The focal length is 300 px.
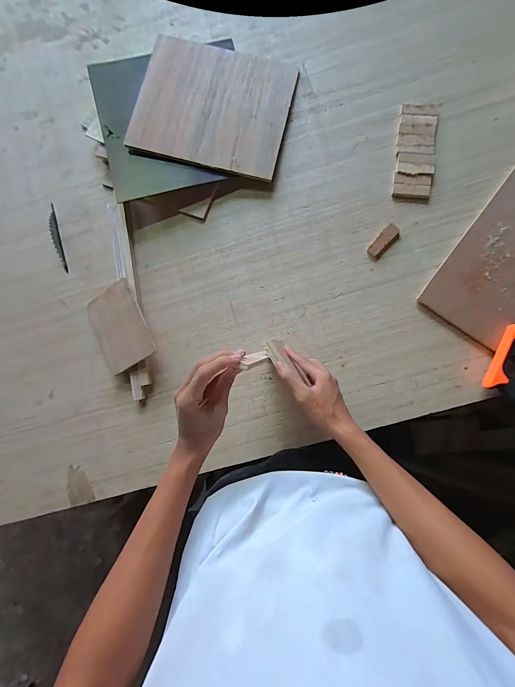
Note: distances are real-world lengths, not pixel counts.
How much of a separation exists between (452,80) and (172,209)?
1.948 ft

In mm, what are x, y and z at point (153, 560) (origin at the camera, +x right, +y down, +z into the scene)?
(-119, 249, 347)

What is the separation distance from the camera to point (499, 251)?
54.4 cm

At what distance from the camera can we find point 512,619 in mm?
277

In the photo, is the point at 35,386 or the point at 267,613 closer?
the point at 267,613

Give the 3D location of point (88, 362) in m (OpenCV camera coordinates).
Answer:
(-0.333, 0.038, 0.596)

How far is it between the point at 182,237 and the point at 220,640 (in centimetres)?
59.1

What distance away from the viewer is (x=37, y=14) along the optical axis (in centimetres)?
67.0

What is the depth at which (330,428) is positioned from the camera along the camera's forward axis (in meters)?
0.43

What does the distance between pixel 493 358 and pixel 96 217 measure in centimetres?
80.1

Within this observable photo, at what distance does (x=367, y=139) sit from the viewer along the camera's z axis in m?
0.59

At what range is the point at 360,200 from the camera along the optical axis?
58.3 cm

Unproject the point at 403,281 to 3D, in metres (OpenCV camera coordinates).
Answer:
(0.274, -0.116, 0.566)

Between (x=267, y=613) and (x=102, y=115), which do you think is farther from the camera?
(x=102, y=115)

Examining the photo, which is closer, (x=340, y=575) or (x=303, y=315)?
(x=340, y=575)

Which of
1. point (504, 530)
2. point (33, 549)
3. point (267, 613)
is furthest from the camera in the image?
point (33, 549)

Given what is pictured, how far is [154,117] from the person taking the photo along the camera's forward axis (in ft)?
1.91

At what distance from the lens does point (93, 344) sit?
0.60 m

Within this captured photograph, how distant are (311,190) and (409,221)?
194 mm

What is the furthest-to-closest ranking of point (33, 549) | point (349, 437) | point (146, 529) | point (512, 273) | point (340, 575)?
point (33, 549), point (512, 273), point (349, 437), point (146, 529), point (340, 575)

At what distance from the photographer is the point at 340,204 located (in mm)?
586

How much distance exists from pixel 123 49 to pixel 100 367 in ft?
2.21

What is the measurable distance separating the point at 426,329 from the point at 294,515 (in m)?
0.40
